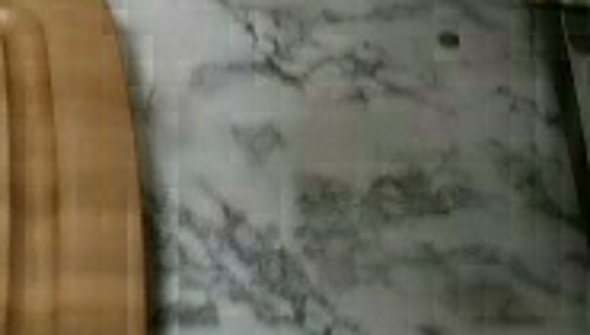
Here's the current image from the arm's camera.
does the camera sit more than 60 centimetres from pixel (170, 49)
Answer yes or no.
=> no
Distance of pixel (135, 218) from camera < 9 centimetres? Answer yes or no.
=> no
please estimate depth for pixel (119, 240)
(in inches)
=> 8.1 inches
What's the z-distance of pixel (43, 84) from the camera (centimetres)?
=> 22.5 centimetres
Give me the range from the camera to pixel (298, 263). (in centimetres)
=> 22.7 centimetres
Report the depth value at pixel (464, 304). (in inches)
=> 8.9 inches
